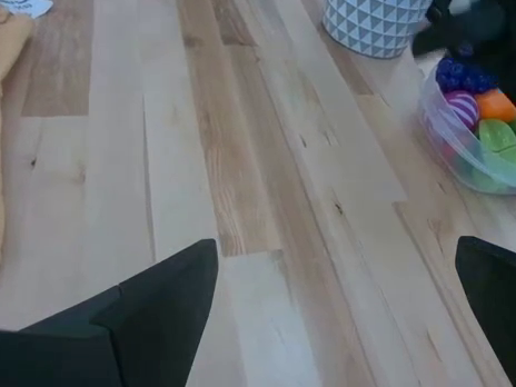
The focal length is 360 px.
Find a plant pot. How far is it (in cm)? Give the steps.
Pixel: (375, 15)
Edge pixels: (323, 22), (423, 22)
Apparent size = 423 - 323 = 100 px
Physical size ~ 12.7 cm
Distance from the camera = focal length * physical size / apparent size = 360 * 12.7 / 100 = 45.7 cm
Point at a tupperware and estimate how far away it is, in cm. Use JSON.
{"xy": [508, 154], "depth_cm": 33.9}
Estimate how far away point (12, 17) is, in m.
0.320
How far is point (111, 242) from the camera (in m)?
0.238
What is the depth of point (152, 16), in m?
0.408
